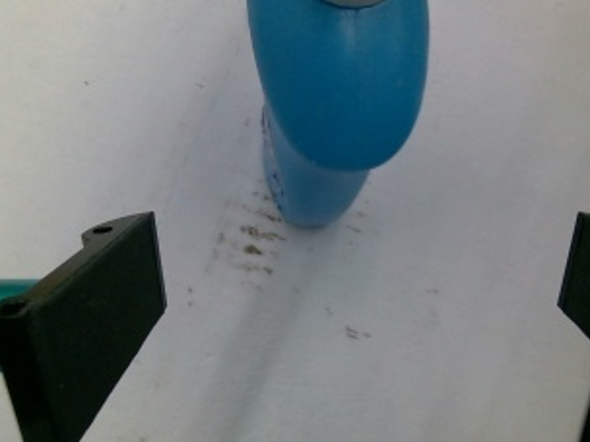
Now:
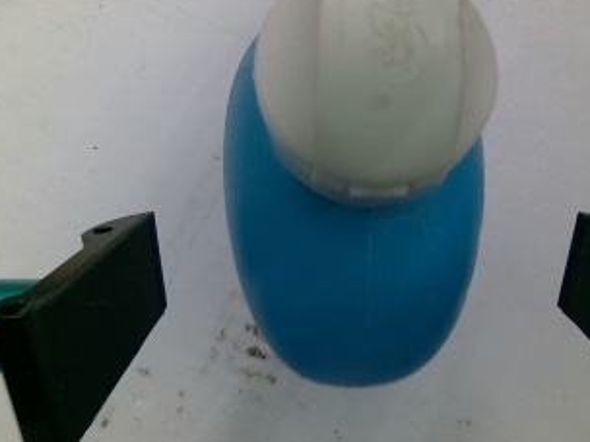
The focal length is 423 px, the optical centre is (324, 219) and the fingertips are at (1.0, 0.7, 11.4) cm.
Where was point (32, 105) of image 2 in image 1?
[18, 46]
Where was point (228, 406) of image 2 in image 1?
[232, 296]
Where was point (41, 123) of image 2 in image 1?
[29, 62]
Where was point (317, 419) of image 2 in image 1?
[310, 300]
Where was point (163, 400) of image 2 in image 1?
[175, 296]
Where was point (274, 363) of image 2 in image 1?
[269, 257]
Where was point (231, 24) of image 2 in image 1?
out of view
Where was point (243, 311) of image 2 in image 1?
[238, 215]
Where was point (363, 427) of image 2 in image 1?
[350, 302]
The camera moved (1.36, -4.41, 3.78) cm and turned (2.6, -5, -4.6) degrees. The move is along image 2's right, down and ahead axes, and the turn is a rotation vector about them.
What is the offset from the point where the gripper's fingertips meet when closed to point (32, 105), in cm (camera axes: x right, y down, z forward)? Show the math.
Match in image 1: (18, 46)
Lens distortion: small
With the camera's turn undone = (18, 46) rotated by (-2.6, 5, 4.6) degrees = (88, 56)
Disparity in x = 88 - 32 = 56 px
Pixels from centre = 88 - 324 = -236 px
Depth = (focal length * move right - pixels from centre * move ahead) / disparity = (423 * 1.36 - (-236) * 3.78) / 56 = (575.28 - (-892.08)) / 56 = 1467.36 / 56 = 26.2 cm
Right of the camera ~ -18.3 cm
Down from the camera ~ -7.1 cm
Offset = (right, down, depth) - fingertips = (-18.3, -7.1, 26.2) - (1.0, 0.7, 11.4) = (-19.3, -7.8, 14.8) cm
Between the fingers? no
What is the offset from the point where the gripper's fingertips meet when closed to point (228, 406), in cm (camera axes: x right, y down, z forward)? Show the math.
Match in image 1: (232, 296)
Lens distortion: small
With the camera's turn undone = (232, 296) rotated by (-2.6, 5, 4.6) degrees = (263, 308)
Disparity in y = 308 - 406 = -98 px
Pixels from centre = 308 - 219 = 89 px
Depth = (focal length * move down - pixels from centre * move ahead) / disparity = (423 * (-4.41) - 89 * 3.78) / (-98) = (-1865.43 - 336.42) / (-98) = -2201.85 / (-98) = 22.5 cm
Right of the camera = (x - centre x) * depth / focal length = (228 - 324) * 22.5 / 423 = -5.1 cm
Down from the camera = (y - centre y) * depth / focal length = (406 - 219) * 22.5 / 423 = 9.9 cm
Offset = (right, down, depth) - fingertips = (-5.1, 9.9, 22.5) - (1.0, 0.7, 11.4) = (-6.1, 9.2, 11.1) cm
Between the fingers? no
